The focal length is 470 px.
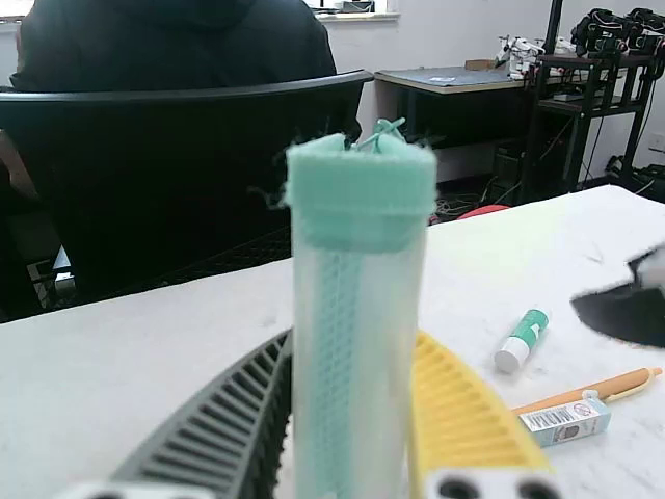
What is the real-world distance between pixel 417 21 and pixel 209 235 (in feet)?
7.659

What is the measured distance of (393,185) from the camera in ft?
0.305

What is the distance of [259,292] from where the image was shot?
50.3 centimetres

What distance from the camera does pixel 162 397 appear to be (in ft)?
1.206

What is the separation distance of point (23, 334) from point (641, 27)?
2.323m

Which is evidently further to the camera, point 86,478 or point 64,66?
point 64,66

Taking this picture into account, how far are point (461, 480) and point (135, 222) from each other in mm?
664

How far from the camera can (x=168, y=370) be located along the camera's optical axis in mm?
397

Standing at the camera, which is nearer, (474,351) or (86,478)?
(86,478)

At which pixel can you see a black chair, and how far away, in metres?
(188, 177), 0.642 metres

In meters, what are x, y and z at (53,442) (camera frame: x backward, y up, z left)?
(-0.332, -0.136, 0.197)

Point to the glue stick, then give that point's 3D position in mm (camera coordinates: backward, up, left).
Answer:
(521, 339), at (-383, -73, -154)

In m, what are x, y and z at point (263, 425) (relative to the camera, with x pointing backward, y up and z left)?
(-0.100, -0.037, 0.015)

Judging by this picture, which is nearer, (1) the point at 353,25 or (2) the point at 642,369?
(2) the point at 642,369

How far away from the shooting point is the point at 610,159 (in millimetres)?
2931

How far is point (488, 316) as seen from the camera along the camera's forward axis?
44.4cm

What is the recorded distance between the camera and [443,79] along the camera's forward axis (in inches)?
88.42

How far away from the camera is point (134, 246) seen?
693mm

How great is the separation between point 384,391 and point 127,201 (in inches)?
24.07
